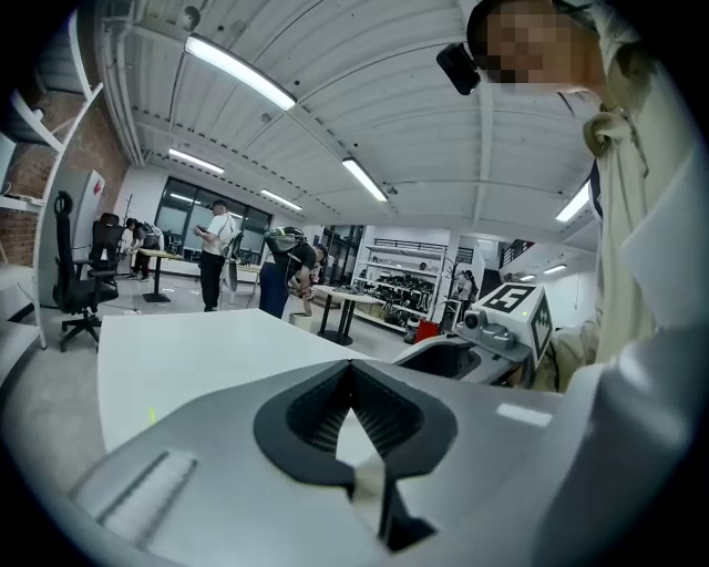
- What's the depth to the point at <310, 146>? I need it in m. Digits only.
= 2.294
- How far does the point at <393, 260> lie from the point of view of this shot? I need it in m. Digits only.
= 4.356
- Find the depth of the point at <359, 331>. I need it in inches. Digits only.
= 132.6
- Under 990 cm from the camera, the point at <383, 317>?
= Yes
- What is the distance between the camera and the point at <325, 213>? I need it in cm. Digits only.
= 496.7
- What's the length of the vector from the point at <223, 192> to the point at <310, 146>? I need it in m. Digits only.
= 3.703
